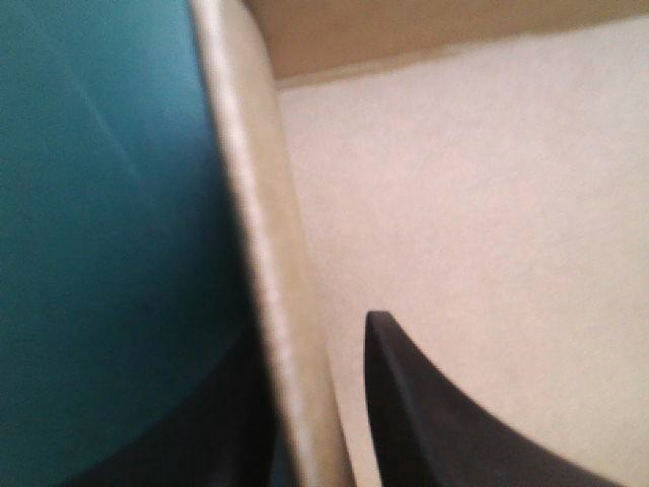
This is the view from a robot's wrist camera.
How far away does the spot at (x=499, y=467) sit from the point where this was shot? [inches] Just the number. 2.4
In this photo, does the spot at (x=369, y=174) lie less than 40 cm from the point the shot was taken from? yes
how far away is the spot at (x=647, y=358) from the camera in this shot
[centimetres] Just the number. 18.3
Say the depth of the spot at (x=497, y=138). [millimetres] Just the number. 168
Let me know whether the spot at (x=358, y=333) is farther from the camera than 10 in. no
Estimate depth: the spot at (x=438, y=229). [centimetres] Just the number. 16.9
